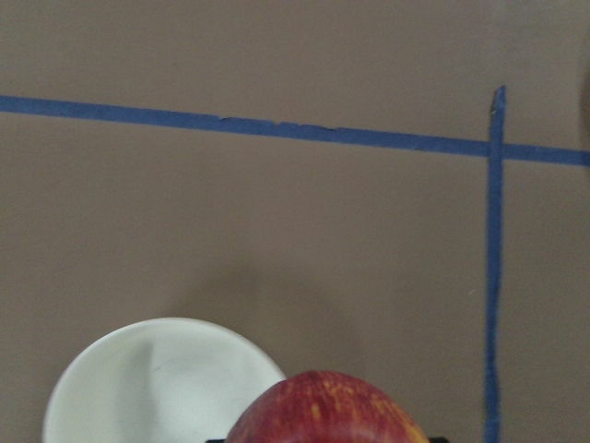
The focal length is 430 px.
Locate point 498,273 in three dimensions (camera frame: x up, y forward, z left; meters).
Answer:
(-0.030, 0.256, -0.121)

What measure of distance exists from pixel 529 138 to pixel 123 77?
0.248 meters

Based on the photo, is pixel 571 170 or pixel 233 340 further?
pixel 571 170

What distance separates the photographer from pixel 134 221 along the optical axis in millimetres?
252

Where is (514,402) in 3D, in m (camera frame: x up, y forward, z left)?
(-0.106, 0.252, -0.130)

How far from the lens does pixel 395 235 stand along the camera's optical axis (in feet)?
0.836

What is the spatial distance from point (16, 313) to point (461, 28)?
316 mm

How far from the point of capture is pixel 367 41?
0.852ft

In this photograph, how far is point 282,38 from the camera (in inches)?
10.18

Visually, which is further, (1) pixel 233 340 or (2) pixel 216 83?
(2) pixel 216 83

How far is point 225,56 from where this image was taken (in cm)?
25.7

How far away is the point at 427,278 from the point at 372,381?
0.069m

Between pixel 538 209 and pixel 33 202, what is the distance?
301 millimetres

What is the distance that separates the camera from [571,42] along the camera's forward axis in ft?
0.868

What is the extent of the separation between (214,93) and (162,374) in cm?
16.5

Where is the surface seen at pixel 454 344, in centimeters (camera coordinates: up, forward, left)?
(-7.2, 25.3, -9.4)

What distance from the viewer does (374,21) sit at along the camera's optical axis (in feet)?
0.855

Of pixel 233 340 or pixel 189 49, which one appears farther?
pixel 189 49

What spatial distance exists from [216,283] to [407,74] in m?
0.170

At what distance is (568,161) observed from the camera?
0.260 m

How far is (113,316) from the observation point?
0.816 feet
